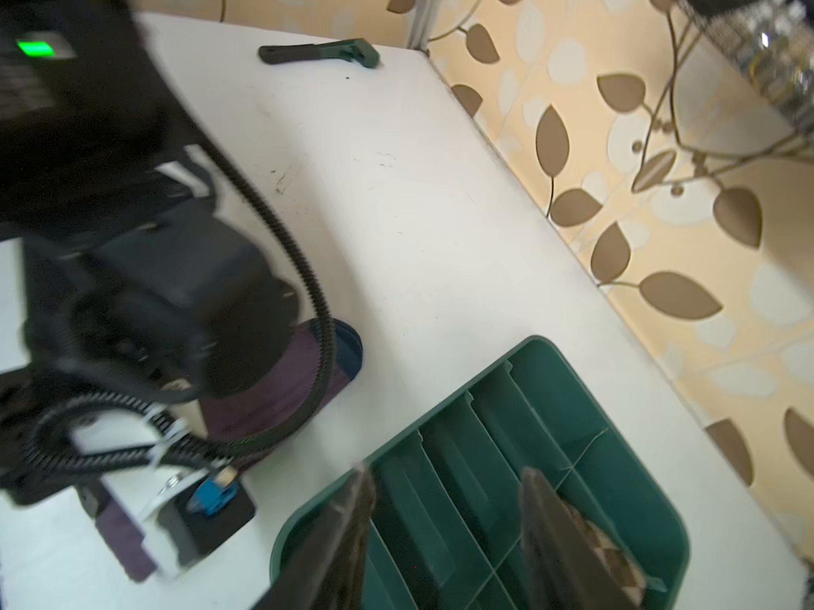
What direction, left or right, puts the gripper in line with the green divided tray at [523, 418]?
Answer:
Right.
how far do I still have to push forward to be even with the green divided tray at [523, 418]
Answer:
8.0 in.
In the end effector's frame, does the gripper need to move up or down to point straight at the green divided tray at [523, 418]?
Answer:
Down.
